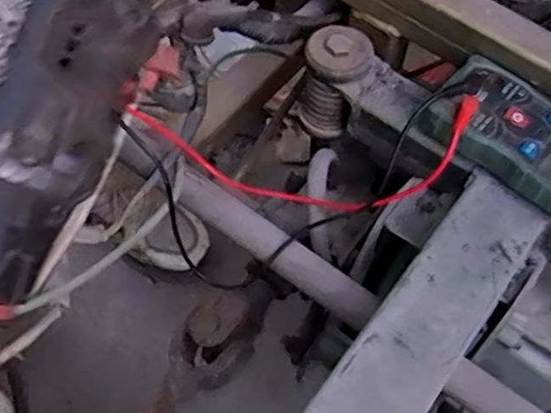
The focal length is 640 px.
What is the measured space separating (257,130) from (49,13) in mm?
702

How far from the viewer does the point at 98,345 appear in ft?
2.472

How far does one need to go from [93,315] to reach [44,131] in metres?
0.637

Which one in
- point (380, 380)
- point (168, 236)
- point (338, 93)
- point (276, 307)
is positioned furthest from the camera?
point (168, 236)

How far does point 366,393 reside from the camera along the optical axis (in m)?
0.304

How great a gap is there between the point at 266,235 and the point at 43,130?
0.836 ft

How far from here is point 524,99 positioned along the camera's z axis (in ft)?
1.173

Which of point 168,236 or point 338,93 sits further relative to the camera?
point 168,236

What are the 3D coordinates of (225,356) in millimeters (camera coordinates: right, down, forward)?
(-38, 114, 486)

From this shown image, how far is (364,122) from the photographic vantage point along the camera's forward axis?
0.402m

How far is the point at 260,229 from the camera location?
1.362 feet

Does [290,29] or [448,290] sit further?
[290,29]

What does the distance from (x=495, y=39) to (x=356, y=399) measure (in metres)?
0.214

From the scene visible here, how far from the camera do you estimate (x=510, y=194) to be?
0.355 m

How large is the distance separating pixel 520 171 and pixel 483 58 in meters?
0.073

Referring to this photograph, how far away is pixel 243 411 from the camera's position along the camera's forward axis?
67.3cm

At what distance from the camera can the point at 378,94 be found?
396 millimetres

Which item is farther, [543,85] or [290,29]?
[290,29]

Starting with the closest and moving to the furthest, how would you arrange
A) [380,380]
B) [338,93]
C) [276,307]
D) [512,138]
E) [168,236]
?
[380,380] < [512,138] < [338,93] < [276,307] < [168,236]

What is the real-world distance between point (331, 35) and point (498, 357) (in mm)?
253

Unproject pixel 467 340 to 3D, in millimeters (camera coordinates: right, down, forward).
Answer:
(98, 69, 322)

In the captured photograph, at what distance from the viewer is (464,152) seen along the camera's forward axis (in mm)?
359

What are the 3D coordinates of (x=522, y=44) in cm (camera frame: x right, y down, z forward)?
(13.8, -9.0, 35.1)
